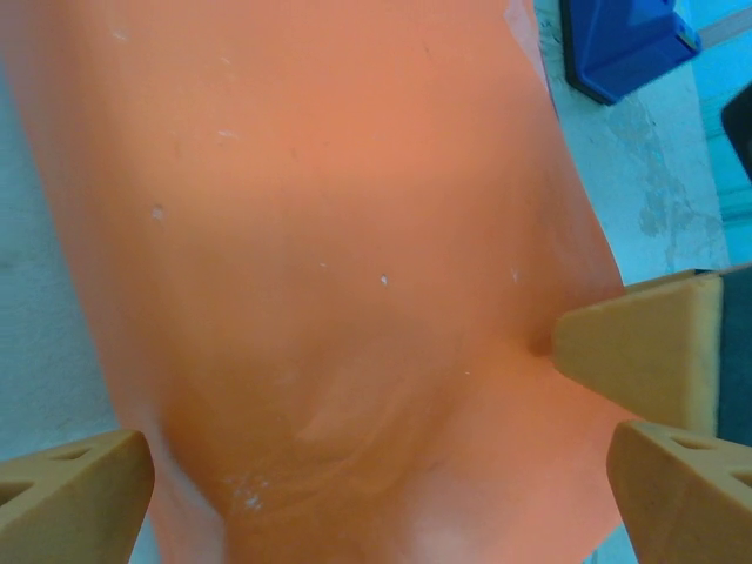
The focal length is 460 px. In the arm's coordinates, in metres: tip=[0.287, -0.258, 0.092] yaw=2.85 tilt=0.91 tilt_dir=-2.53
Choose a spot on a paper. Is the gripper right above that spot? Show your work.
Paper: pixel (329, 235)
Going straight down, the gripper lands at: (373, 445)
Offset right in the image: about -0.012 m
Offset up in the image: about 0.042 m
Image right, in the arm's axes = (cos(yaw), sin(yaw)) = (cos(2.85), sin(2.85)) = (-0.958, 0.287)
Image up, in the arm's axes = (-sin(yaw), cos(yaw)) = (-0.287, -0.958)
Move = offset right * image right + offset up * image up = -0.012 * (-0.958, 0.287) + 0.042 * (-0.287, -0.958) = (-0.001, -0.044) m
Goal = tip + move = (0.287, -0.258) + (-0.001, -0.044) = (0.286, -0.302) m
Distance to move = sqrt((-0.001)^2 + (-0.044)^2) = 0.044 m
Lined up (within 0.02 m)? 0.044 >= 0.02, so no
